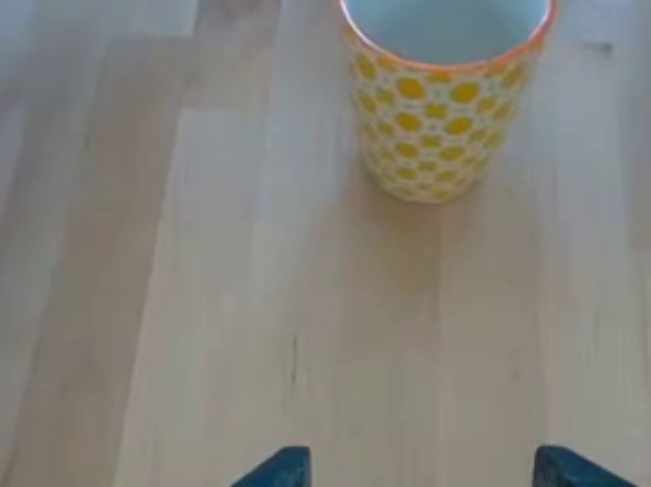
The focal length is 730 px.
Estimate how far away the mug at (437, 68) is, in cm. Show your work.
Actual size ≈ 7.3 cm
Edge pixels: (351, 68), (533, 68)
Size in pixels = 533 - 351 = 182 px
Depth = focal length * actual size / size in pixels = 730 * 7.3 / 182 = 29.3 cm
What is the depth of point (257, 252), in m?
0.36
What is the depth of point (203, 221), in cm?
36.6
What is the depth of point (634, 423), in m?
0.33
